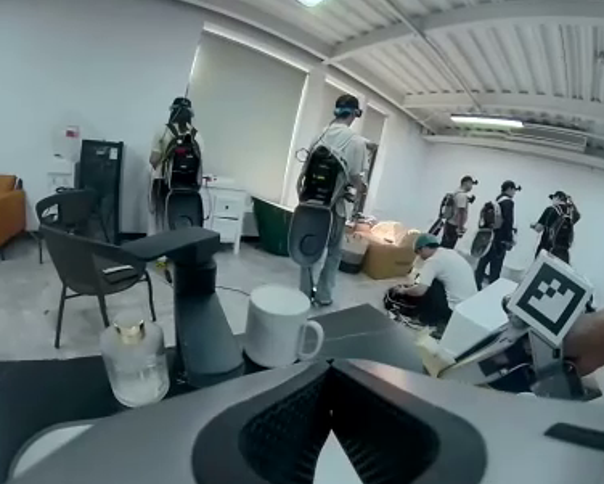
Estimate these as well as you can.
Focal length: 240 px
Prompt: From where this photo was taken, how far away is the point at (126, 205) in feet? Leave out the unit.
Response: 7.7

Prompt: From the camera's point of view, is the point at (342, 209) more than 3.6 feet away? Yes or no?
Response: Yes.

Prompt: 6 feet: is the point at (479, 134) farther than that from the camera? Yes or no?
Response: Yes.

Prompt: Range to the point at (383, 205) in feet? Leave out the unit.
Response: 14.8

